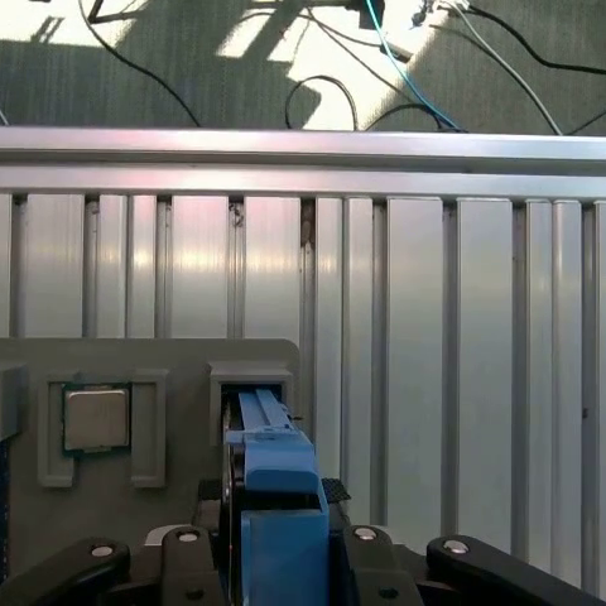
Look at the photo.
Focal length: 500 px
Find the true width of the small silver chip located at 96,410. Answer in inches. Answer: ~1.2 in
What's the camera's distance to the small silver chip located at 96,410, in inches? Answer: ~10.0 in
